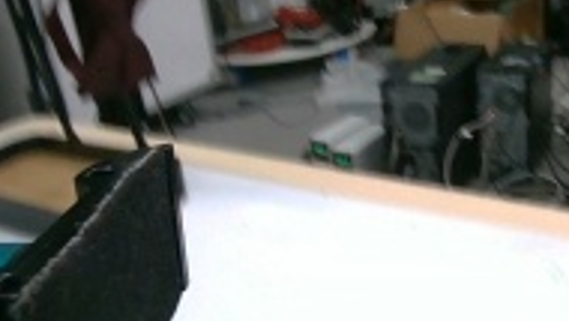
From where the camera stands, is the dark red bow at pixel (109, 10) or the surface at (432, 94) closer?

the dark red bow at pixel (109, 10)

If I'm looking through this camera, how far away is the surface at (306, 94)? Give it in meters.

2.92 m

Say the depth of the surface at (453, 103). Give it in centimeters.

169 cm

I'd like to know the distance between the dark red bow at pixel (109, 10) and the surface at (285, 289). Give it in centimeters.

21 cm

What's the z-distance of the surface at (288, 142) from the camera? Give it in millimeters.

2426 mm

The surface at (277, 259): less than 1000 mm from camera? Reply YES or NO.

YES

